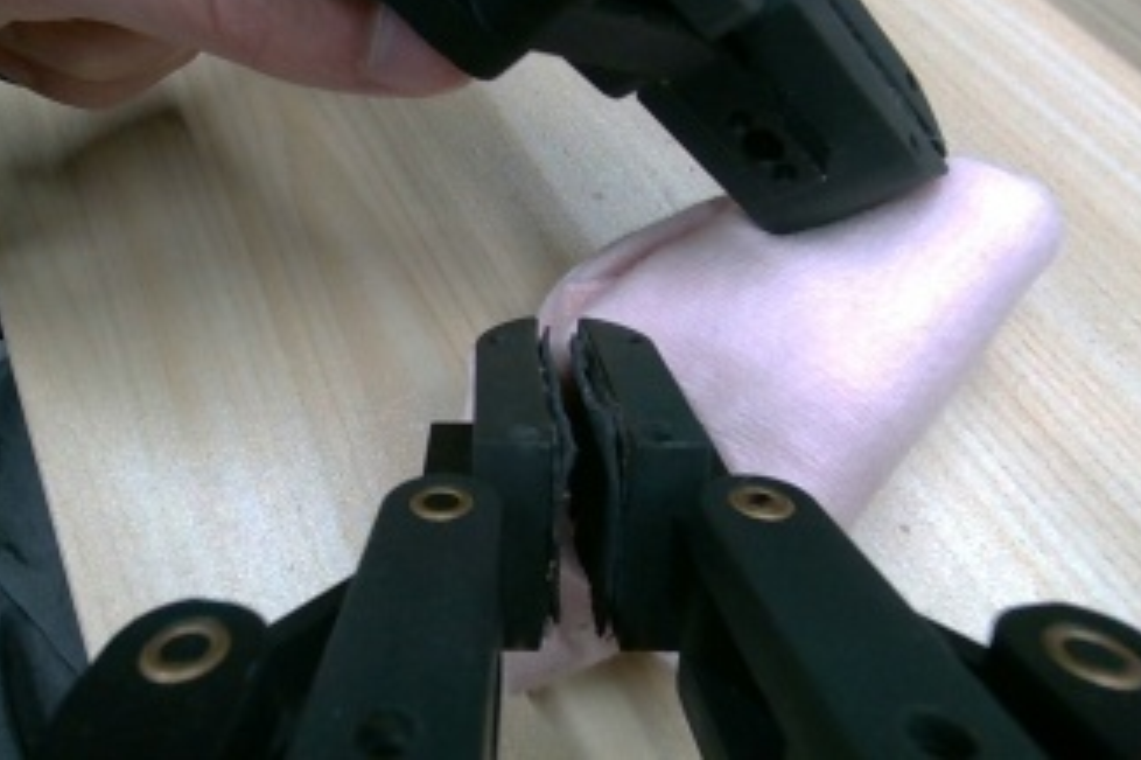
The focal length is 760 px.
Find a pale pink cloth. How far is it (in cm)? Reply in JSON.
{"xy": [820, 330], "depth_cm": 8.8}
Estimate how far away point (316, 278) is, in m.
0.144
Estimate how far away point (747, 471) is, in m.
0.086
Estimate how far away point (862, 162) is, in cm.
9.9
